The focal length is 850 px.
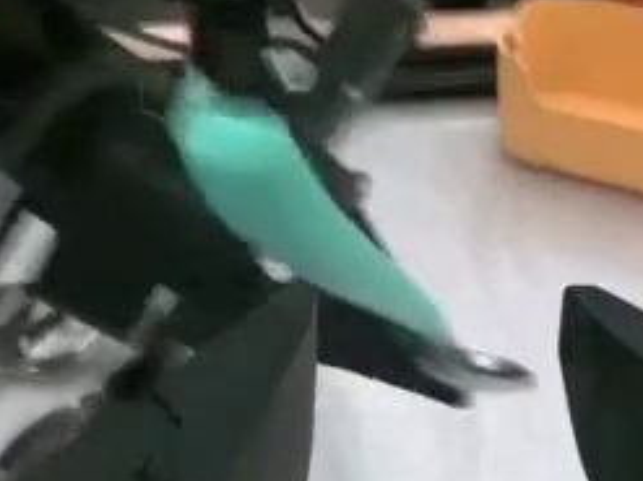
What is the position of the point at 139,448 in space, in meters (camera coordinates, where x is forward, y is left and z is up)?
(0.066, 0.014, -0.016)

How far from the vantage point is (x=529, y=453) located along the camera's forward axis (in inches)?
14.10

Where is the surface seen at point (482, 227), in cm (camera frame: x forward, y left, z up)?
(49.5, -9.5, 0.8)

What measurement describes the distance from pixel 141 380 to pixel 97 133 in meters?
0.10

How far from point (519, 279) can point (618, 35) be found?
25.0cm

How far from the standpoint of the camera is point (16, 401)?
0.37 meters

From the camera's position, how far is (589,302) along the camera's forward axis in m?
0.10

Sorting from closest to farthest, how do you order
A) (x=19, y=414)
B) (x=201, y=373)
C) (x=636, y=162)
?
(x=201, y=373) → (x=19, y=414) → (x=636, y=162)

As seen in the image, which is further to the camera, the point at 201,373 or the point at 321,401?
the point at 321,401

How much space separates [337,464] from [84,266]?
0.18 meters

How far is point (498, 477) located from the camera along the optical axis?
0.35 metres

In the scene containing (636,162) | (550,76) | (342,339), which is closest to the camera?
(342,339)

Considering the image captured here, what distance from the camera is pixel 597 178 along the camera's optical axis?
0.53m

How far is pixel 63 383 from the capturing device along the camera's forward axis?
0.38 meters

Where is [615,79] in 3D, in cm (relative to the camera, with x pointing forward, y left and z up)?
(61.7, -22.0, 12.1)

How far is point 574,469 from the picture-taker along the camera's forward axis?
1.157 feet

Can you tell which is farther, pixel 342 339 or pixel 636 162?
pixel 636 162

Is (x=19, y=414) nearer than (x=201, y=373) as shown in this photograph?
No

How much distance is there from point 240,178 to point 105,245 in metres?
0.08

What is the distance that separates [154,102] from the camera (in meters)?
0.21

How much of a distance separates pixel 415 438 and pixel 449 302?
0.09 meters

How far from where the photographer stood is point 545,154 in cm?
53.8

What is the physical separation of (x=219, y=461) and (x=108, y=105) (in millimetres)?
151
